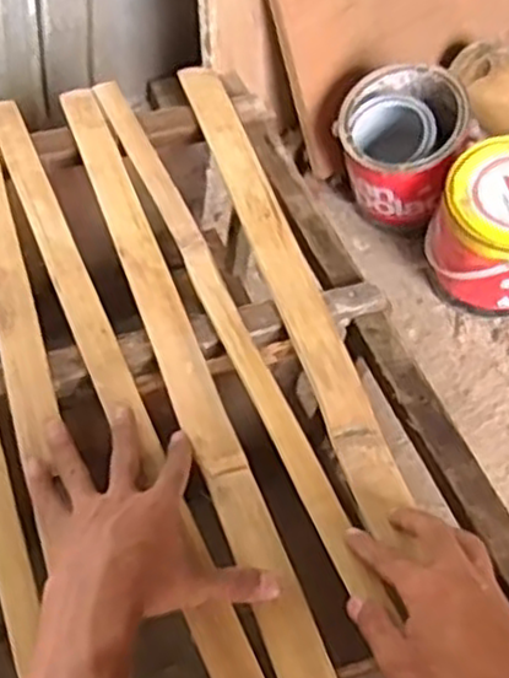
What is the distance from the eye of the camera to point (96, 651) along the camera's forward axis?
0.382 m

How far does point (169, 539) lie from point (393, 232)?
2.458ft

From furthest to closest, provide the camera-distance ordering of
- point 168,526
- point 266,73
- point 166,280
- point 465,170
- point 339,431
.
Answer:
point 266,73, point 465,170, point 166,280, point 339,431, point 168,526

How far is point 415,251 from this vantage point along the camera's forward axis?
1150 millimetres

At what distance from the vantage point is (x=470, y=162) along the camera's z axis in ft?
3.299

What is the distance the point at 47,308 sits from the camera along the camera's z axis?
672 mm

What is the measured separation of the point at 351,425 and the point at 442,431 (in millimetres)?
77

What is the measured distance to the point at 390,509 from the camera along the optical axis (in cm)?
58.5

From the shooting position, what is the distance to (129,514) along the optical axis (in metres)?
0.490

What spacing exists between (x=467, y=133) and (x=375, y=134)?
0.353 feet

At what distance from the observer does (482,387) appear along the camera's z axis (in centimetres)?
102.7

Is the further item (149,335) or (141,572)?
(149,335)

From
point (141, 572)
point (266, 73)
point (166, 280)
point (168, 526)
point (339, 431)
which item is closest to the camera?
point (141, 572)

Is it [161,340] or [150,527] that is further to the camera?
[161,340]

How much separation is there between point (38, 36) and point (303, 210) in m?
0.547

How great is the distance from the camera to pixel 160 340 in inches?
25.62

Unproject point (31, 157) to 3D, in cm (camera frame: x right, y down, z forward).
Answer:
(-20.4, -16.4, 77.3)

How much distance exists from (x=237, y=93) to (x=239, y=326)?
310mm

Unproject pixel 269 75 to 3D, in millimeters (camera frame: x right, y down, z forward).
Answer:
(17, -336, 1127)

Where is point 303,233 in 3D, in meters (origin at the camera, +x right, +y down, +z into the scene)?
(0.042, -0.092, 0.767)

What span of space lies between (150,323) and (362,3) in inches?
26.20

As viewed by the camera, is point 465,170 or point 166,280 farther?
point 465,170

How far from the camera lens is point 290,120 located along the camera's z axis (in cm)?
117.1
